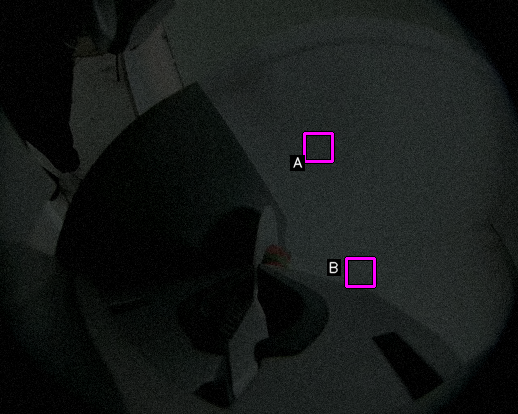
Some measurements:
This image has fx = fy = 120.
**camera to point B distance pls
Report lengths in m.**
0.464

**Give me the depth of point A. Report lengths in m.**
0.398

